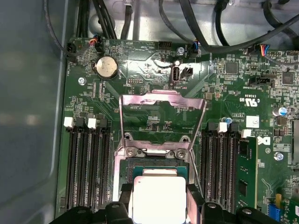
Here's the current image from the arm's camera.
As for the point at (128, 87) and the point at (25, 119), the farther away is the point at (128, 87).
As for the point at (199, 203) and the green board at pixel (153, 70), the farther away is the green board at pixel (153, 70).
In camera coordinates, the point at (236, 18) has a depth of 8 in.
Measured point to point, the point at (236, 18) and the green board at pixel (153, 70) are 4 in apart.
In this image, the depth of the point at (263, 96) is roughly 7 in.
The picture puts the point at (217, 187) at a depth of 7 in.
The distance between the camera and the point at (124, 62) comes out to 7 in.
